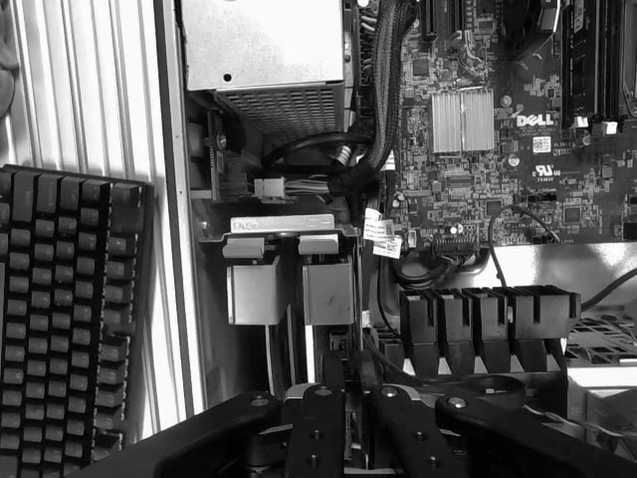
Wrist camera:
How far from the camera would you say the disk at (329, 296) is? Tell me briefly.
It's roughly 16.8 cm from the lens.
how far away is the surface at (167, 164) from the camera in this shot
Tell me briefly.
Roughly 15.6 cm.
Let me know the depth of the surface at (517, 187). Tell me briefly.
It's 29.3 cm away.
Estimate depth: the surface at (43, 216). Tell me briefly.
30.7 cm or so.
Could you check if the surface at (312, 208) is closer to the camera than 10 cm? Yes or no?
No.
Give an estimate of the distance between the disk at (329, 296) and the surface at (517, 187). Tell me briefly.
My estimate is 20.2 cm.
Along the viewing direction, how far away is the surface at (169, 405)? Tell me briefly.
The surface at (169, 405) sits about 35.4 cm away.
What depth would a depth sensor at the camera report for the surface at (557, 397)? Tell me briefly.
About 22.3 cm.
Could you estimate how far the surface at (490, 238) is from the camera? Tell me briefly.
It's about 27.3 cm away.
